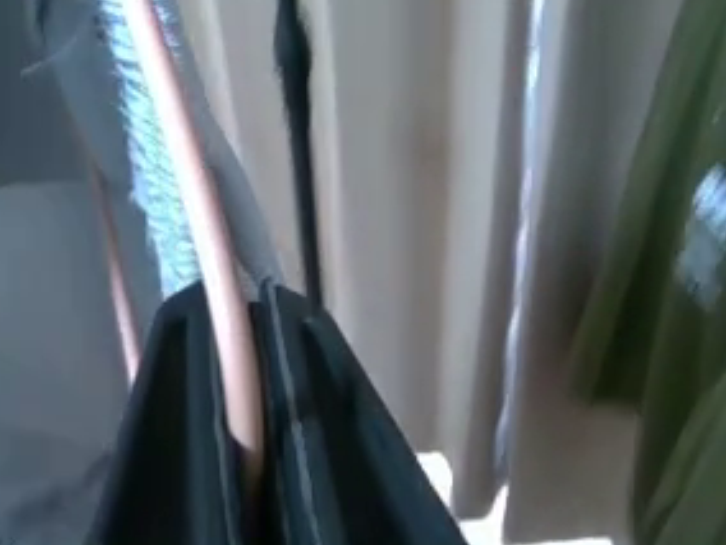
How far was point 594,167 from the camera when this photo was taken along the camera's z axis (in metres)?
0.81

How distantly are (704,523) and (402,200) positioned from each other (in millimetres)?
564

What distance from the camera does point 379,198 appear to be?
0.99 meters

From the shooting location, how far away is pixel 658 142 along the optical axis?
0.61 meters

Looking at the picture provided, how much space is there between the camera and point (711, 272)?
548 millimetres

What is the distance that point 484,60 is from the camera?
0.82 m

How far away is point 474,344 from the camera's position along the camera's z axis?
104.8cm

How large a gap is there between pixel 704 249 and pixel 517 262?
0.37 m

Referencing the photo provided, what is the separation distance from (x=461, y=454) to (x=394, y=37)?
1.988 feet

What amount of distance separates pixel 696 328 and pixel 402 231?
0.47 metres

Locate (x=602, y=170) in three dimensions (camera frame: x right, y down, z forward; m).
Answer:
(0.205, -0.088, 0.806)

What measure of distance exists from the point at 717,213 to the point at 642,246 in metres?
0.11

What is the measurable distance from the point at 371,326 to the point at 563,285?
310 millimetres

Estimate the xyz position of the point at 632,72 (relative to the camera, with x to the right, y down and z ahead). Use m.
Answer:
(0.211, -0.159, 0.745)

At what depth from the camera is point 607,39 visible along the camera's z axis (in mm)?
733

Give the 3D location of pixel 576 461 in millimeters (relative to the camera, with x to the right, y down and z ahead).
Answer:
(250, 230, 1055)

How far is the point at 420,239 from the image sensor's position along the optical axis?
100.9cm

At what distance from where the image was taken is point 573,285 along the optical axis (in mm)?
891
